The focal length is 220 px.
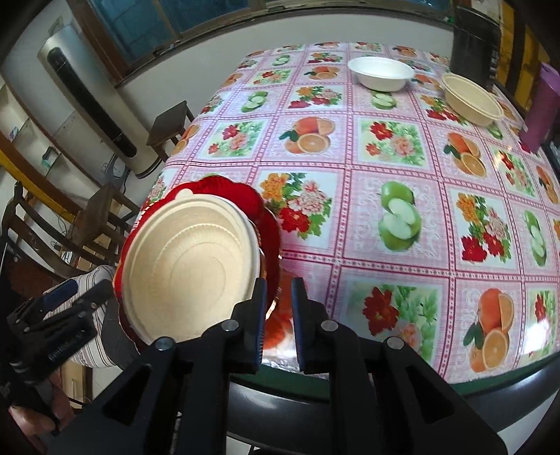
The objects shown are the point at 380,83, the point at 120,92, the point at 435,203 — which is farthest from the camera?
the point at 120,92

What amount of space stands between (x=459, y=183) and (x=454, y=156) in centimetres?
5.2

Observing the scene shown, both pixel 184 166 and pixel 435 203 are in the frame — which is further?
pixel 184 166

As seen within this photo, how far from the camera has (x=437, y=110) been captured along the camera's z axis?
0.26 meters

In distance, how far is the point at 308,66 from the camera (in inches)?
16.32

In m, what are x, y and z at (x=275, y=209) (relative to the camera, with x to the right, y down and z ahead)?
(-0.003, -0.024, 0.242)

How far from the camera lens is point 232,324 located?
7.8 cm

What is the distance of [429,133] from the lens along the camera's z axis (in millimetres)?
239

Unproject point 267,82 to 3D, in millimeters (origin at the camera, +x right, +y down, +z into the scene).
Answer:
(-24, -338, 407)

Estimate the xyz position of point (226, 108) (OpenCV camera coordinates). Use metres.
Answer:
(-0.104, -0.249, 0.379)

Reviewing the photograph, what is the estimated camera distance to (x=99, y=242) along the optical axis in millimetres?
1144

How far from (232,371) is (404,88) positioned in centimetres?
48.9

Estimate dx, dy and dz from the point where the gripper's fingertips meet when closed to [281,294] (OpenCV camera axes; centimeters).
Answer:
(0.2, 2.3, 6.7)

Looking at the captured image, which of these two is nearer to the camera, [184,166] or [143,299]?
[143,299]

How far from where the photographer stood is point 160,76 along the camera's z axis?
116.2 cm

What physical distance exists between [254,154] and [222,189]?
0.359ft

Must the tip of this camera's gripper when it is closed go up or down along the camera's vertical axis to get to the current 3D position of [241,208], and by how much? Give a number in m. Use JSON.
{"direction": "up", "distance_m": 0.057}

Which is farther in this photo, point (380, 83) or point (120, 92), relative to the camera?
point (120, 92)

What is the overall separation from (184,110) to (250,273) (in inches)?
55.54

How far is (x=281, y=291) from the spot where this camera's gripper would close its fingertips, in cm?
7.1

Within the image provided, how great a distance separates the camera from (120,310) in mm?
176

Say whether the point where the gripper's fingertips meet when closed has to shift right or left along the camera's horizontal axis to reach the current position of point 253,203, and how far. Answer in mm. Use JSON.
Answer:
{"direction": "left", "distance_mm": 23}

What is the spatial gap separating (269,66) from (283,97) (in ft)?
0.72

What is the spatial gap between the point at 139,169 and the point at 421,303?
2138mm

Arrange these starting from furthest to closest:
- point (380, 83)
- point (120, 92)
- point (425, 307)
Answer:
point (120, 92)
point (380, 83)
point (425, 307)

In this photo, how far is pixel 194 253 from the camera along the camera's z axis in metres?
0.20

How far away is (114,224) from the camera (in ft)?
4.02
